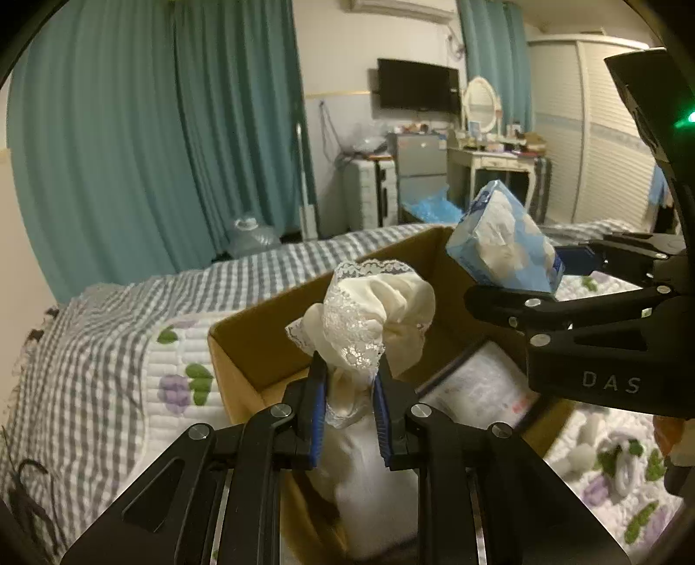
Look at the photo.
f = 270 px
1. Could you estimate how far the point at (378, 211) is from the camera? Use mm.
It's roughly 1738 mm from the lens.
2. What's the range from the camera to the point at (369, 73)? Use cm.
Roughly 150.7 cm.
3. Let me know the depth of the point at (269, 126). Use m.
About 1.668 m from the camera.
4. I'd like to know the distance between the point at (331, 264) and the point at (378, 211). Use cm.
143.9 cm
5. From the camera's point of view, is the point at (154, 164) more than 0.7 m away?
Yes.
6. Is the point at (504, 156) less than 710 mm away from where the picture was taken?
No.
